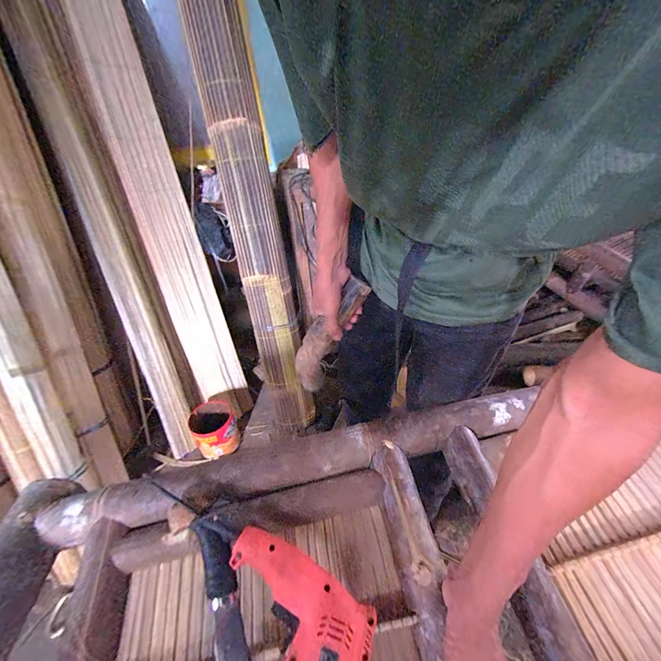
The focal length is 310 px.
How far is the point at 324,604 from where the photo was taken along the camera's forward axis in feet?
1.08

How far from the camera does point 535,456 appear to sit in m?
0.27

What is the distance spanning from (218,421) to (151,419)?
0.29m

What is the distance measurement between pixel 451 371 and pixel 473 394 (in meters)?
0.07

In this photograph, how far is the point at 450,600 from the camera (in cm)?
33.0

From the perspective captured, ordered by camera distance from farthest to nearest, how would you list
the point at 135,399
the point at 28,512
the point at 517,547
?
the point at 135,399, the point at 28,512, the point at 517,547

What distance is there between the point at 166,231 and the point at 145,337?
15.68 inches

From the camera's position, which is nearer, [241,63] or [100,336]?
[241,63]

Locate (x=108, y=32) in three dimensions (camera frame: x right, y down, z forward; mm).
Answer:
(-701, -942, 966)

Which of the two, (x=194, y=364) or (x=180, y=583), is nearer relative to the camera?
(x=180, y=583)

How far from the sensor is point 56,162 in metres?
0.87

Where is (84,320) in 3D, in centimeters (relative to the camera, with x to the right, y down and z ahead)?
(-79.9, -3.2, 99.4)

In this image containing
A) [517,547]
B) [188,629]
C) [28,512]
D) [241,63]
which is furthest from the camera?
[241,63]

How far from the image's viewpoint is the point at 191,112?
1290 millimetres

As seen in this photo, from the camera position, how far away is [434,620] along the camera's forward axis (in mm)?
337

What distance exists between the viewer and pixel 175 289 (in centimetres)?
115.7

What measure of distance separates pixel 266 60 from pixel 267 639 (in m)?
1.72

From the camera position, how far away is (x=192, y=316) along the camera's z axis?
1.21 metres

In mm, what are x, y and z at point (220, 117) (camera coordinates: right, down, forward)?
(-304, -589, 845)

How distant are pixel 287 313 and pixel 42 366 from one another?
2.222 feet

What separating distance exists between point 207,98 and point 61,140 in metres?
0.45

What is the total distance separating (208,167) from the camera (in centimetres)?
133.6

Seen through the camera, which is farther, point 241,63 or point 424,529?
point 241,63
